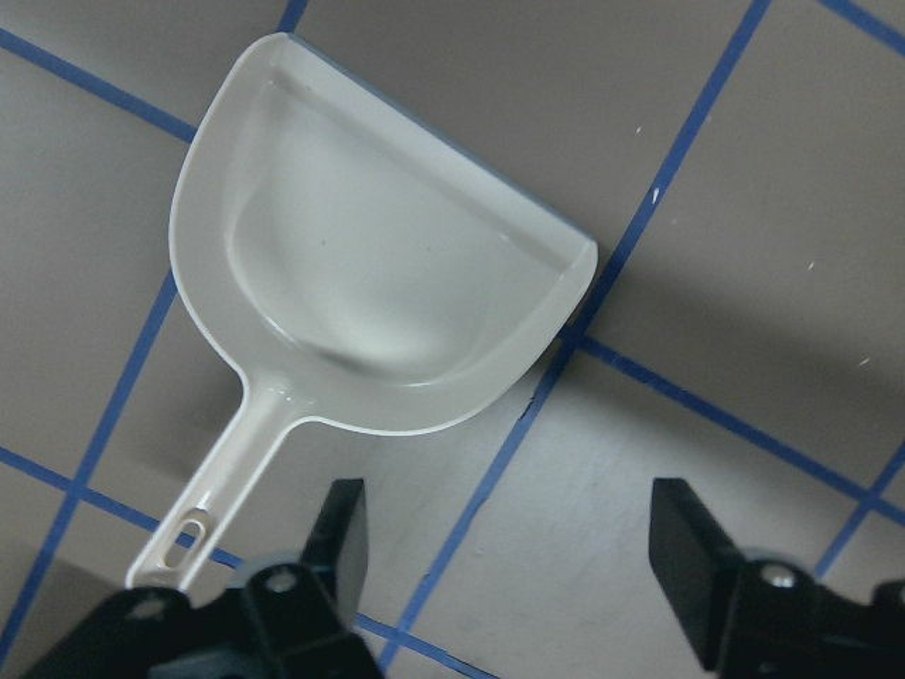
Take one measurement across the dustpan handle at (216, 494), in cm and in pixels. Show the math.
Actual span ≈ 2.9 cm
Endpoints: (192, 478), (238, 508)
Span in pixels = sqrt((238 - 192)^2 + (508 - 478)^2) = 55 px
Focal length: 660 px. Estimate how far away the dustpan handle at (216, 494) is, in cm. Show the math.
Distance = focal length * actual span / span in pixels = 660 * 2.9 / 55 = 34.8 cm
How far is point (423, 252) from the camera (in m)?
0.406
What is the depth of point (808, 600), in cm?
9.6
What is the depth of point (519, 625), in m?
0.460
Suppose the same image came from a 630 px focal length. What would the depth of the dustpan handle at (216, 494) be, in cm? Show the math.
Distance = focal length * actual span / span in pixels = 630 * 2.9 / 55 = 33.2 cm
